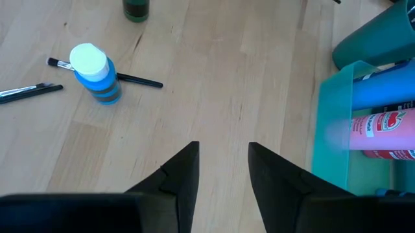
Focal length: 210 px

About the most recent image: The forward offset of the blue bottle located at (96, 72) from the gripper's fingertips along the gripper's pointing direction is 8 cm.
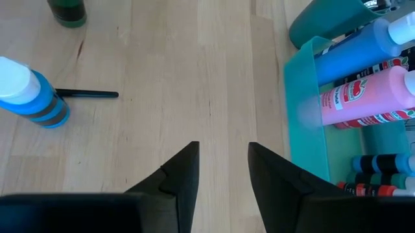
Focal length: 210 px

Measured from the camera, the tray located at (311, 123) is 29 cm away.
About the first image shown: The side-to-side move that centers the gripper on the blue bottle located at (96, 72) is 10 cm left.
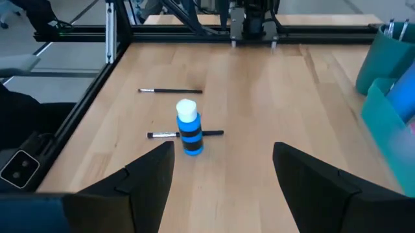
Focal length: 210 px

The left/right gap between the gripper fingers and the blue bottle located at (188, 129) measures 4 cm left.
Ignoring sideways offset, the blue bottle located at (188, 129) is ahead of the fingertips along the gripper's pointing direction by 17 cm.
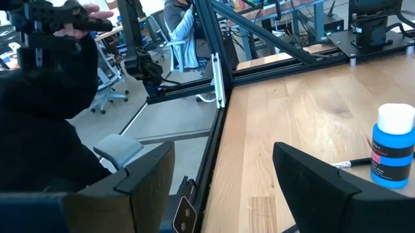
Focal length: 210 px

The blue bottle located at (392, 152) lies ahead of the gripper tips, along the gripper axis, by 9 cm.
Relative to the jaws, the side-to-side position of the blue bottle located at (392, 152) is 18 cm right.
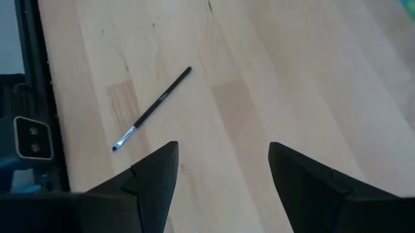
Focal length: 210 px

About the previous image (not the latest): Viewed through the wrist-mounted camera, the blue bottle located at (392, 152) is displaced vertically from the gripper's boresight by 6 cm down.
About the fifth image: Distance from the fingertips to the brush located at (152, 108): 17 cm.
